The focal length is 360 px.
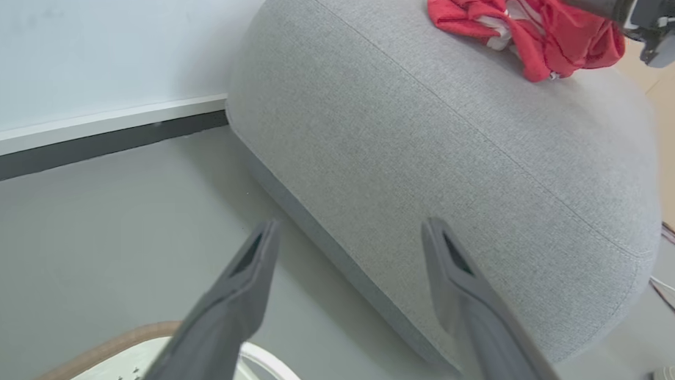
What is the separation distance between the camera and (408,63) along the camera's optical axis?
0.373 m

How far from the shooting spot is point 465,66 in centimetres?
38.2

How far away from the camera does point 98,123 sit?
48.4 centimetres

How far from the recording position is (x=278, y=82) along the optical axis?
430 mm

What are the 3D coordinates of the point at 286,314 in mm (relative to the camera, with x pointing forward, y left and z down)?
(462, 65, 160)

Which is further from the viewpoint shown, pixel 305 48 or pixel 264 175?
pixel 264 175

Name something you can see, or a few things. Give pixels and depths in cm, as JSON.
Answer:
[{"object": "seat", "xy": [464, 145], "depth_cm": 34.2}, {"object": "dark skirting", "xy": [45, 159], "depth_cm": 46.2}, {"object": "clothing", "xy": [521, 13], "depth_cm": 40.2}]

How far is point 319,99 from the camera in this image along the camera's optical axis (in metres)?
0.402

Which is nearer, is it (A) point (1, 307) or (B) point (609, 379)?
(A) point (1, 307)

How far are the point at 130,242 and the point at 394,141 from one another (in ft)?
1.126

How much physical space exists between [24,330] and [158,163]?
273 millimetres

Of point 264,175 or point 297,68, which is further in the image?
point 264,175

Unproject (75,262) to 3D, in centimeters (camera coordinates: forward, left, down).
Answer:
(40.5, 29.7, 8.2)

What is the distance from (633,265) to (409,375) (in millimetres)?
297

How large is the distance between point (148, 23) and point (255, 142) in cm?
19.3

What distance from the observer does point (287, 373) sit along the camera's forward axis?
268 mm

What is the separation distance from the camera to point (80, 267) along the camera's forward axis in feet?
1.323

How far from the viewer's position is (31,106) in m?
0.413
